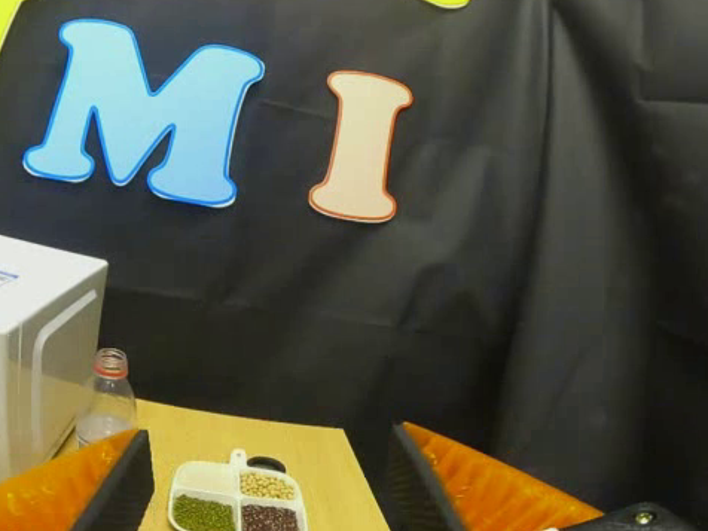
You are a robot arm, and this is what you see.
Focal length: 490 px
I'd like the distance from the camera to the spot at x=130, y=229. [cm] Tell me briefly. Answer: 76.1 centimetres.
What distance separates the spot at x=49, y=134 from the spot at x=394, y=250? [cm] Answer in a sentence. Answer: I get 66.8 centimetres.
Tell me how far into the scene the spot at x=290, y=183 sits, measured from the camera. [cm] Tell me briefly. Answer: Somewhere near 82.3 centimetres.
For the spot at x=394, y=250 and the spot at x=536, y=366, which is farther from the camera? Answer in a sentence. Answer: The spot at x=394, y=250 is further.
